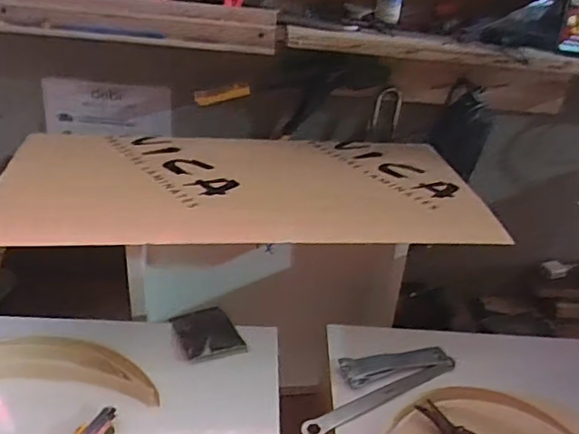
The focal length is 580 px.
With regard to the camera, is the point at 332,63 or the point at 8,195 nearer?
the point at 8,195

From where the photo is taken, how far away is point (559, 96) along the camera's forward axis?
104.1 cm

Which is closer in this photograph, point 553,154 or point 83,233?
point 83,233

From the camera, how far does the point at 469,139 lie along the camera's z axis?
3.388 feet

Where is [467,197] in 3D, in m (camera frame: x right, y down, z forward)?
(0.241, -0.025, 0.786)

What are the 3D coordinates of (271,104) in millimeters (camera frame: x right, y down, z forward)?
(-31, -189, 1000)

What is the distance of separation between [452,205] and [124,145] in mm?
466

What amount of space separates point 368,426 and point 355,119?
0.604 metres

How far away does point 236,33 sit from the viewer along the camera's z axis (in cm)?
86.8

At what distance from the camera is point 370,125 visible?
104.2 cm

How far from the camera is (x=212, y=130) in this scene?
103.4 cm

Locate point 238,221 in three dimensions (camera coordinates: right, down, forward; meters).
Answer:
(-0.059, 0.006, 0.674)

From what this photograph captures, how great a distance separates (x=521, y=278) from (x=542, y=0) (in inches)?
22.69

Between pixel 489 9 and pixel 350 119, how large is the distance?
287mm

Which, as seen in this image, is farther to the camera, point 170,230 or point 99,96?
point 99,96

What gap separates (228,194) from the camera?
72.0 cm

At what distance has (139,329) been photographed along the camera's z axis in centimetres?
73.0

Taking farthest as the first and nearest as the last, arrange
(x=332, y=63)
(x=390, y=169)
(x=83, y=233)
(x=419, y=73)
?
(x=419, y=73), (x=332, y=63), (x=390, y=169), (x=83, y=233)

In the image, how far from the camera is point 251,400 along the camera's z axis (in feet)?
2.061

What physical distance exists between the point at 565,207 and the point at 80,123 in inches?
37.26

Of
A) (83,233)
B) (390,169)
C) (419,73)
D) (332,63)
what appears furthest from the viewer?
(419,73)

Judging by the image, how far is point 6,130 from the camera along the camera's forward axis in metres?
1.023

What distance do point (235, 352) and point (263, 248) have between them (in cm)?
25.6
